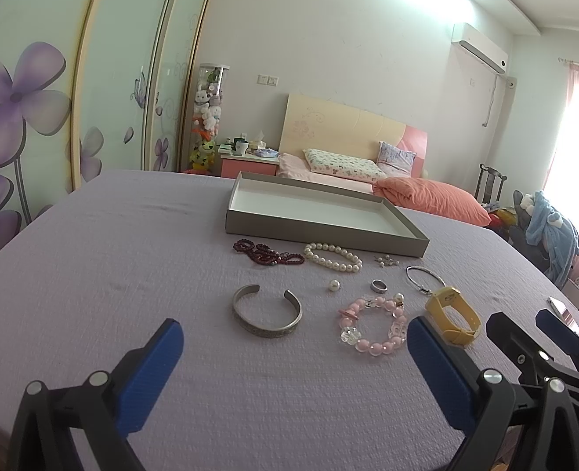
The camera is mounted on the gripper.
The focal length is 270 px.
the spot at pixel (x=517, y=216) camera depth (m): 1.8
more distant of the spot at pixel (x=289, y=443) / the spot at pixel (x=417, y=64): spot at pixel (x=417, y=64)
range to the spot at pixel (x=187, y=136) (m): 2.1
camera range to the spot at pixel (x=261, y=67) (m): 2.0
